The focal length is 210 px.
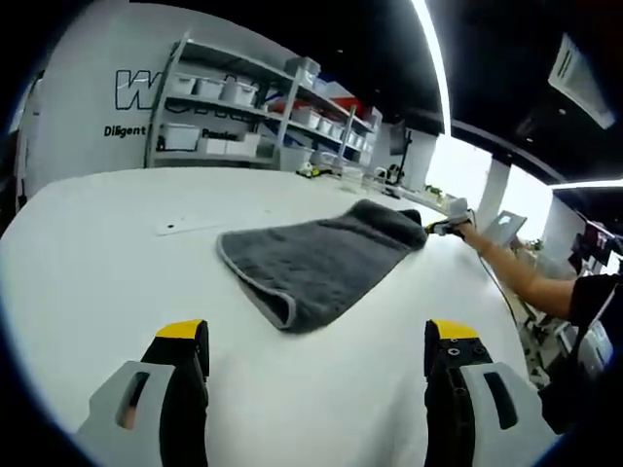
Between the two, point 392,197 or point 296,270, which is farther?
point 392,197

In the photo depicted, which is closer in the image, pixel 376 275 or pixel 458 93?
pixel 376 275

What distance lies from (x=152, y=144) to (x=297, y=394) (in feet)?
6.62

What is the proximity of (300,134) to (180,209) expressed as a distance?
3.58 metres

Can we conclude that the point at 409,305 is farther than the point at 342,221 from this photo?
No

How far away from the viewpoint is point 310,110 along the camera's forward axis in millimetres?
2655

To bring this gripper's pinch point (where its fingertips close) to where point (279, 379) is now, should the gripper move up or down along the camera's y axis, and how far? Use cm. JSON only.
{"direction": "down", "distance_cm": 5.9}

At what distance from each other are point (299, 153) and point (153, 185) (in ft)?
7.86

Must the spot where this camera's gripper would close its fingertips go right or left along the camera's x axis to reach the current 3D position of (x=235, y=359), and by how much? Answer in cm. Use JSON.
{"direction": "left", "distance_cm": 5.9}

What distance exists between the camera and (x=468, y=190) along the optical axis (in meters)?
4.72

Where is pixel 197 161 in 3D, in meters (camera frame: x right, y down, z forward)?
(-1.491, -0.895, 2.185)

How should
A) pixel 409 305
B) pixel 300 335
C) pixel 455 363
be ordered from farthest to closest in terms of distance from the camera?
pixel 409 305, pixel 300 335, pixel 455 363

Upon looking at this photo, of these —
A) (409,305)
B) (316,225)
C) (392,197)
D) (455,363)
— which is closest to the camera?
(455,363)

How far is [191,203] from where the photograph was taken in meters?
0.39

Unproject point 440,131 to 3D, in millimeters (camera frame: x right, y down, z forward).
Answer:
(3838, -3111, 4940)

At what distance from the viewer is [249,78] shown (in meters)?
2.16

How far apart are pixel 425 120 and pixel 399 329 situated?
6257mm

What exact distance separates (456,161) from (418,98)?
98.45 inches

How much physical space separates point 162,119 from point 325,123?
239.2 cm

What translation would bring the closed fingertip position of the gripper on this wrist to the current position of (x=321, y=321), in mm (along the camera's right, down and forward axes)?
(9, 36, 65)

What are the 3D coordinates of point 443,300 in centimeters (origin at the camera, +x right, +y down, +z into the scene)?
(21.2, 11.1, 28.2)

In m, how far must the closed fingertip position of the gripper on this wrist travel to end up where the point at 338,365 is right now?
0.07

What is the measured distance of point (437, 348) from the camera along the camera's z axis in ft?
0.26

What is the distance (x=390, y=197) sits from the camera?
1.47 m

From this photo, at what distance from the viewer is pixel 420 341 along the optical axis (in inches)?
7.41

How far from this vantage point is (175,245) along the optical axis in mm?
238

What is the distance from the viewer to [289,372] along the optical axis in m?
0.13
